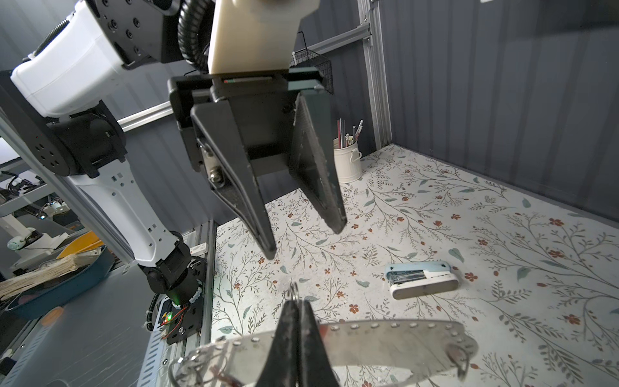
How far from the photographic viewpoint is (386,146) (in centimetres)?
88.4

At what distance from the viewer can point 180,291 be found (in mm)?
475

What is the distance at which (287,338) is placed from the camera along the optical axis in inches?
2.83

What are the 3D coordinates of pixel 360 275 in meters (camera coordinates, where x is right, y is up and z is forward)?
(0.122, -0.161, 0.428)

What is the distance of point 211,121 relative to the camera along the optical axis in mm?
113

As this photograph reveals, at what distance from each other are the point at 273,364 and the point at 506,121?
646 mm

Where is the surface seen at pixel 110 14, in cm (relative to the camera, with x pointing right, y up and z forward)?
(-15.5, 13.5, 18.0)

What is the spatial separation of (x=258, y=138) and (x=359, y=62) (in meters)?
0.746

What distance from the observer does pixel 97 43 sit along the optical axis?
0.201 meters

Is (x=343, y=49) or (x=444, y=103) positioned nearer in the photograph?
(x=444, y=103)

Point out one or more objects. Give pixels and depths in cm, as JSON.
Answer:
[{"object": "pale blue stapler", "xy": [421, 279], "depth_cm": 35.6}]

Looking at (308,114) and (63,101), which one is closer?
(308,114)

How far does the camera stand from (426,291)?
1.166ft

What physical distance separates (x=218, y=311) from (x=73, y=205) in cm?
53.9

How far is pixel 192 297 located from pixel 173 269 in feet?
0.308

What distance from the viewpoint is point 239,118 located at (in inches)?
5.32

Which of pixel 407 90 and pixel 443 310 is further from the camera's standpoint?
pixel 407 90

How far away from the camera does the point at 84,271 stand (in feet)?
2.127
